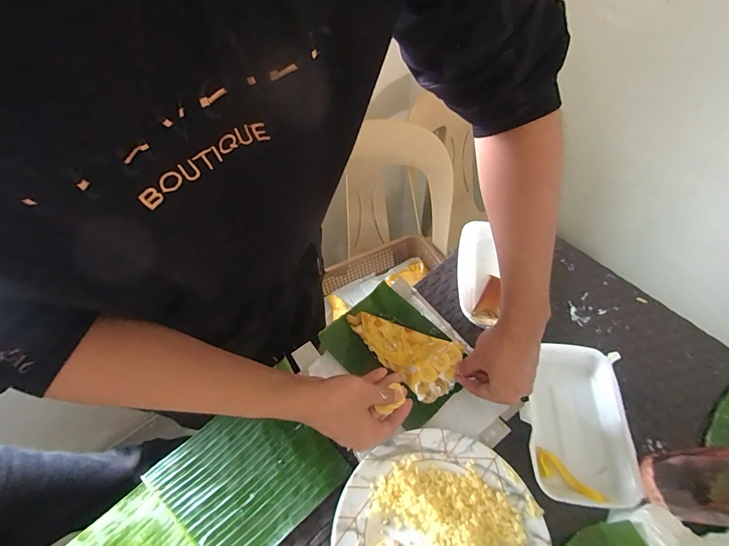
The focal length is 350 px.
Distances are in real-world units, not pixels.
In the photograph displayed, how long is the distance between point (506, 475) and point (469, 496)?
48 mm

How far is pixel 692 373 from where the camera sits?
0.454 meters

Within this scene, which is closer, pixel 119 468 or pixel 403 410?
pixel 403 410

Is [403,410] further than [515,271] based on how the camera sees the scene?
Yes

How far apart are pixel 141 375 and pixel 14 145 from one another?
0.637 feet

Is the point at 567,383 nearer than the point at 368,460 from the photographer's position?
No

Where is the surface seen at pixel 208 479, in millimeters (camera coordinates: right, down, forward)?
(-187, 249, 420)

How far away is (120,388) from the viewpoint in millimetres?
267

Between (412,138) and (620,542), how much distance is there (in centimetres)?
70.2

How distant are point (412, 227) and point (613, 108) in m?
0.644

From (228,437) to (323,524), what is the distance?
0.514 ft

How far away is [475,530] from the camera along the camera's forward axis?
36.3 cm

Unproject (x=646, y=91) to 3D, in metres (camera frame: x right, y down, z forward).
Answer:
(0.553, -0.357, 0.686)

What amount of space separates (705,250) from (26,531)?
1228 millimetres

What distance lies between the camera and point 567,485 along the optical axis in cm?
39.1

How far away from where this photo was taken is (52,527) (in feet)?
1.635

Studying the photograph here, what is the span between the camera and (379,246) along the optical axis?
3.149ft

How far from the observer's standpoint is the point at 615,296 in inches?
20.53

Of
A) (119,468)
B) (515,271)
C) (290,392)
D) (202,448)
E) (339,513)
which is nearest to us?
(290,392)

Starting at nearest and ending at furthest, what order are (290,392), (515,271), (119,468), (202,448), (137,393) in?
(137,393), (290,392), (515,271), (202,448), (119,468)

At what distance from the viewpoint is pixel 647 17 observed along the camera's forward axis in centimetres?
64.1

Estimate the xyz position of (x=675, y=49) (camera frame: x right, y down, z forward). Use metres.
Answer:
(0.557, -0.401, 0.628)

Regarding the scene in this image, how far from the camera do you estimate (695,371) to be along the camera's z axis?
1.494 ft
